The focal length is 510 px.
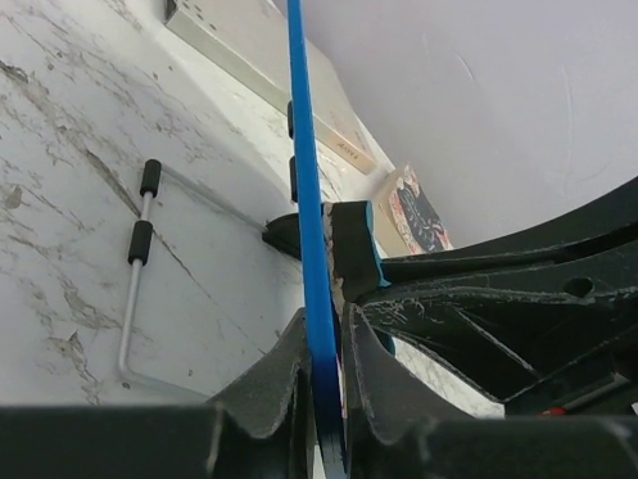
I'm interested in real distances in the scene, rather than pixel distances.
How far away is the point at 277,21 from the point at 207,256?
454 mm

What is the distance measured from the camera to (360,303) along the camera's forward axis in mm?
189

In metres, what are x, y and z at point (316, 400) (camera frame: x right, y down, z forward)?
(-0.001, 0.035, 0.109)

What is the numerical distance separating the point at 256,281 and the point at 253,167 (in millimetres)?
121

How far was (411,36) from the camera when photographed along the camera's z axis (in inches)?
29.31

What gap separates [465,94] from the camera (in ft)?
2.501

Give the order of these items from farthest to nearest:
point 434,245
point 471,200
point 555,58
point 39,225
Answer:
1. point 471,200
2. point 555,58
3. point 434,245
4. point 39,225

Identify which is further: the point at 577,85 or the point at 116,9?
the point at 577,85

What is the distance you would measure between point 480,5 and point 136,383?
68.9cm

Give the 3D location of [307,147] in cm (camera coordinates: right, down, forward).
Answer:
(-0.3, -2.8, 15.3)

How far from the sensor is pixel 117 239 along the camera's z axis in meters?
0.278

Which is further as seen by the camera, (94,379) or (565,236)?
(94,379)

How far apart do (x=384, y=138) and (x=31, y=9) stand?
1.889 ft

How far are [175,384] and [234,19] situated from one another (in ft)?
1.347

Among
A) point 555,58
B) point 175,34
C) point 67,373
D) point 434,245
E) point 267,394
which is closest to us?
point 267,394

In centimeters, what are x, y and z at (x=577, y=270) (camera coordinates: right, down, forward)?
(9.2, 1.1, 17.6)

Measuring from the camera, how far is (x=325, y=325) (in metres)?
0.112

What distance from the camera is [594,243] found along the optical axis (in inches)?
7.16

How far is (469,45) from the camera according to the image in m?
0.732

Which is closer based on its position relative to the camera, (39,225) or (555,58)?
(39,225)

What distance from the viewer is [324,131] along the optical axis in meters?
0.582

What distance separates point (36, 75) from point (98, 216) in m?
0.094

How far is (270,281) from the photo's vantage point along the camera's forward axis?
14.58 inches
